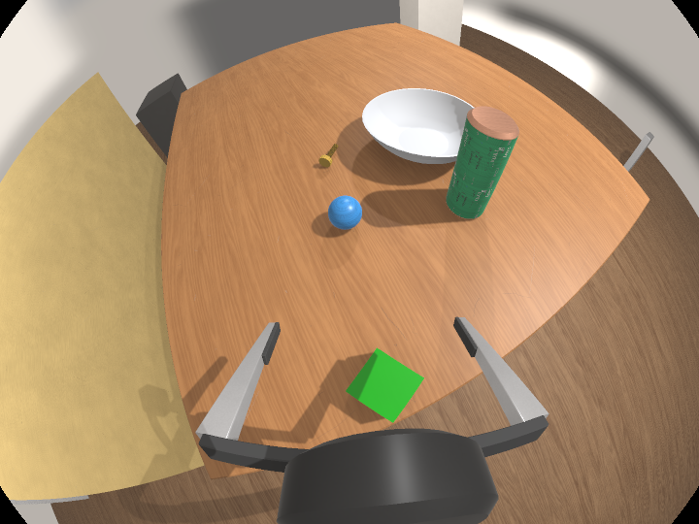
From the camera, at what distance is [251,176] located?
1.231ft

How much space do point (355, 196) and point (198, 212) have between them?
25.0 cm

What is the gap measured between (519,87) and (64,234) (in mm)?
1079

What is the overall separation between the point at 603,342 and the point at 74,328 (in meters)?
2.07

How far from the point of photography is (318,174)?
0.36 meters

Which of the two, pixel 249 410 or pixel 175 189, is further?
pixel 175 189

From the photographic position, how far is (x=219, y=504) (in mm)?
799

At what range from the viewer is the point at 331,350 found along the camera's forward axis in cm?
25.0

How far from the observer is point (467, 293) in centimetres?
25.8

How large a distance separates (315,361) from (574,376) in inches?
56.78

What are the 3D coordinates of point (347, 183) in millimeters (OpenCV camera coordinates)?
(-3, -107, 342)

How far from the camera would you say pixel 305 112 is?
1.446 ft

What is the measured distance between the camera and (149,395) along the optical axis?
0.38 meters

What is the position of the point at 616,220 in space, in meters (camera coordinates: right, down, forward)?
(0.454, -0.070, 0.265)

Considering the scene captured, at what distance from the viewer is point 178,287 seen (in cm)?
30.4

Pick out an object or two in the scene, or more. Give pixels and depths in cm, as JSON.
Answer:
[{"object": "can", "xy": [481, 160], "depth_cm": 21.0}, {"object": "block", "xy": [384, 385], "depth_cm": 19.9}, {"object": "bolt", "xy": [326, 159], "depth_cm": 34.5}, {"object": "ball", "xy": [345, 212], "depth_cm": 27.7}, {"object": "bowl", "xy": [417, 124], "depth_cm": 38.0}]

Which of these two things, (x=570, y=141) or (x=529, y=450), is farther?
(x=529, y=450)

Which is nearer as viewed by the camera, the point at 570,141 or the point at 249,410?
the point at 249,410
